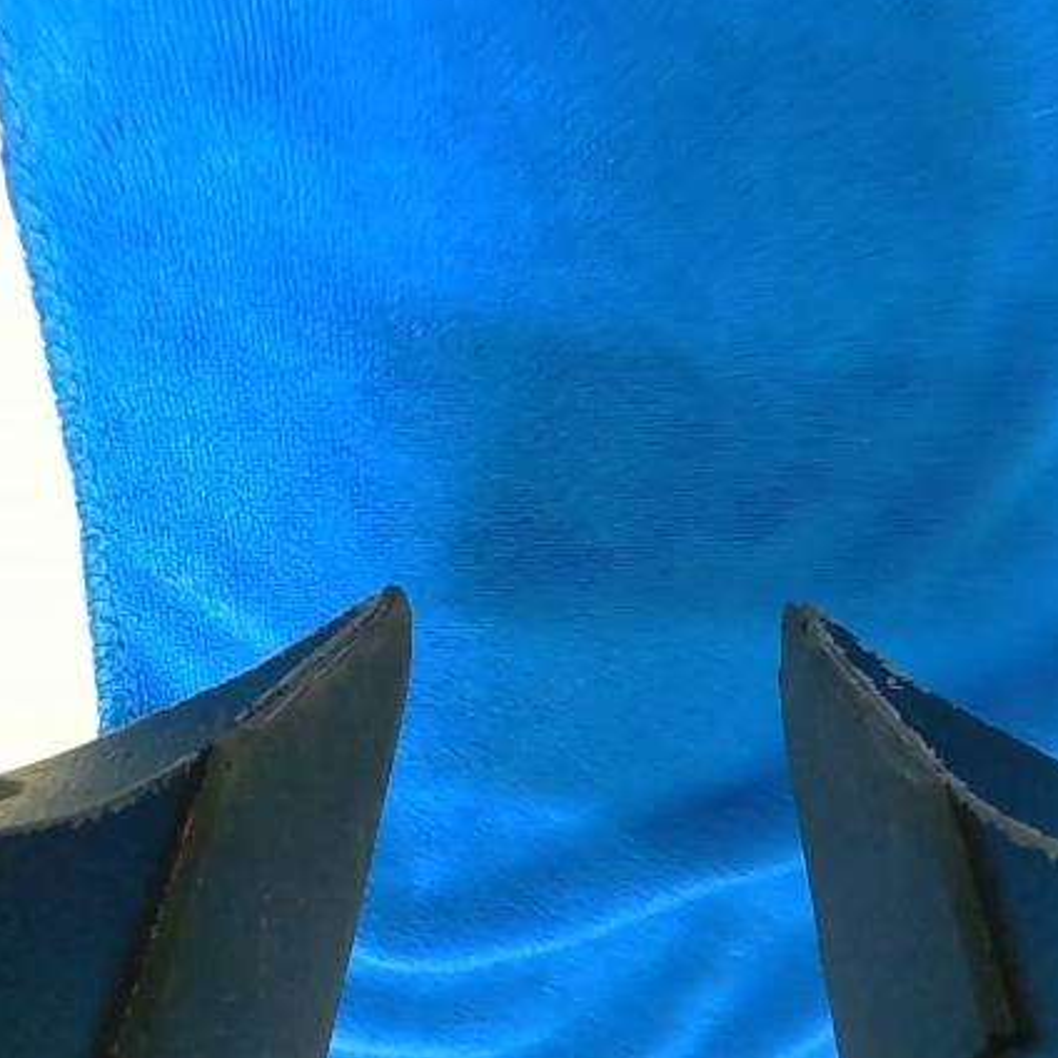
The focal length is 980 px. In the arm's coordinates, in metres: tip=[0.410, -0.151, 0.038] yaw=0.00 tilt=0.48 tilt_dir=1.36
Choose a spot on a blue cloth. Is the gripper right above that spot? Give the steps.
Blue cloth: at (620, 275)
Where the gripper would land: (584, 556)
Gap right in the picture ≈ 0.007 m
Gap up in the picture ≈ 0.048 m
Picture right, in the arm's axes = (cos(yaw), sin(yaw)) = (cos(0.00), sin(0.00)) = (1.000, 0.000)
Picture up, in the arm's axes = (-sin(yaw), cos(yaw)) = (0.000, 1.000)
Move = gap right × picture right + gap up × picture up = 0.007 × (1.000, 0.000) + 0.048 × (0.000, 1.000) = (0.007, 0.048) m
Goal = tip + move = (0.410, -0.151) + (0.007, 0.048) = (0.417, -0.103) m
Length of the move = √(0.007² + 0.048²) = 0.049 m
Lined up (within 0.02 m)? 0.049 ≥ 0.02, so no
